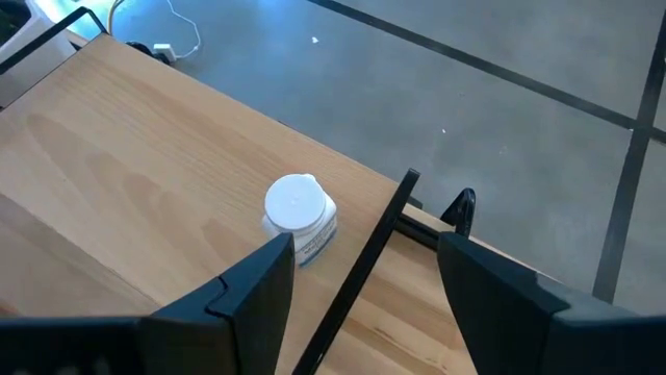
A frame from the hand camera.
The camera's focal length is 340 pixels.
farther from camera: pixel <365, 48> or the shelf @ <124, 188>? pixel <365, 48>
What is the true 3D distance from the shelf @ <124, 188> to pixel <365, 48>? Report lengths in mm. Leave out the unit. 1653
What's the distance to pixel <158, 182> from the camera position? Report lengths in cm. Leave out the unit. 31
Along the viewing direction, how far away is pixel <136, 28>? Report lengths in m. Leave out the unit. 1.78
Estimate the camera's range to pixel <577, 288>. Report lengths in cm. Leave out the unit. 127
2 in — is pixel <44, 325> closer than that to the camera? yep
